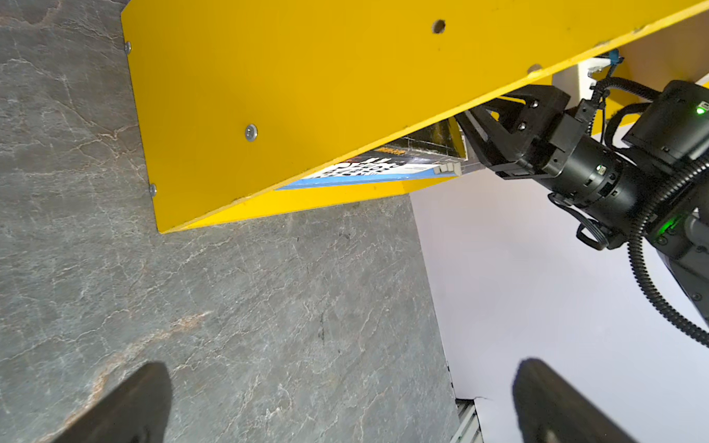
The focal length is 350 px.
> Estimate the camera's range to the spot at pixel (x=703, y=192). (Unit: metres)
0.296 m
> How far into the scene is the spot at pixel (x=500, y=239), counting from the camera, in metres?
0.715 m
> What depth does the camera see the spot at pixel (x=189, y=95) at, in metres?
0.251 m
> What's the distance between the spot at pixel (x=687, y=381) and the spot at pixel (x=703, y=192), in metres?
0.478 m
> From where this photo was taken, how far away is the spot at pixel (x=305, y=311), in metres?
0.431 m
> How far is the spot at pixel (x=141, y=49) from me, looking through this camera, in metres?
0.288 m
